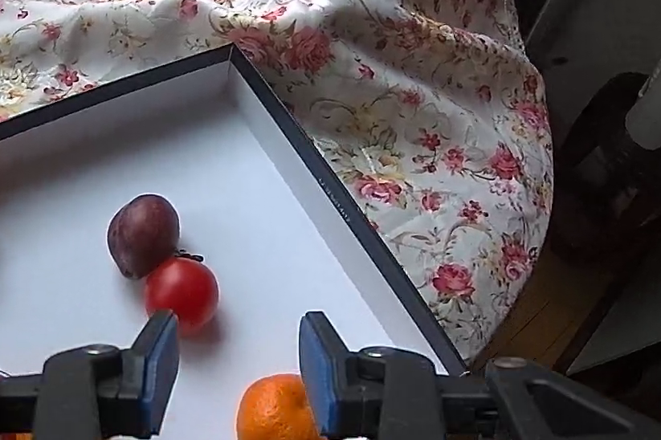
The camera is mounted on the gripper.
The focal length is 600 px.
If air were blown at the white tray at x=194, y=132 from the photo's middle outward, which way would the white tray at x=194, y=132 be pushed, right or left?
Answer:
left
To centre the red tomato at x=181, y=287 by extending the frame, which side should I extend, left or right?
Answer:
left
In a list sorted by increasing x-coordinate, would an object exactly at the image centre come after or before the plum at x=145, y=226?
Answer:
after
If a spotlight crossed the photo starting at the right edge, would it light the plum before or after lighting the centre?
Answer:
after
